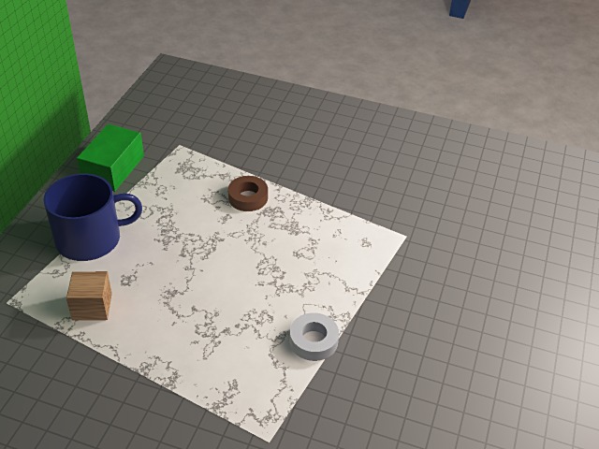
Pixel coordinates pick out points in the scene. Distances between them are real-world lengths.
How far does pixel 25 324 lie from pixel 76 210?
0.650 feet

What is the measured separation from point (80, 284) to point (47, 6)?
0.67 meters

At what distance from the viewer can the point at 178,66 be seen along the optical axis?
4.793 feet

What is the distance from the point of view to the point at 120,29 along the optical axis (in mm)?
2892

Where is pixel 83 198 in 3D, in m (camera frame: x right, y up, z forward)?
(-0.311, 0.037, 1.145)

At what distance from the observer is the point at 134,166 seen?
1.25 metres

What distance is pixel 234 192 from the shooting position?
1192 mm

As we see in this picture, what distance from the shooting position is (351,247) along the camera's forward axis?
3.753 feet

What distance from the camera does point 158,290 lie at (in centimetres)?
107.4

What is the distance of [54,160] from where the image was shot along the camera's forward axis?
1.61 metres

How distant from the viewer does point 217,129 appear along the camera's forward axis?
1.33 meters

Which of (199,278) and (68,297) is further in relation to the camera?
(199,278)

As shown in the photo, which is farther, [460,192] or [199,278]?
[460,192]

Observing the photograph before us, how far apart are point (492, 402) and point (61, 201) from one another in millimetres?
644

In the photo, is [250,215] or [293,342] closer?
[293,342]

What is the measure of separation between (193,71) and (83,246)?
48.8 cm

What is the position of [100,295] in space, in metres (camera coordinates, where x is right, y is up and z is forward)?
(-0.252, -0.089, 1.006)

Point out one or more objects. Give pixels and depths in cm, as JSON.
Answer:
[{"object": "mug", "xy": [91, 228], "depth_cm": 107.1}]
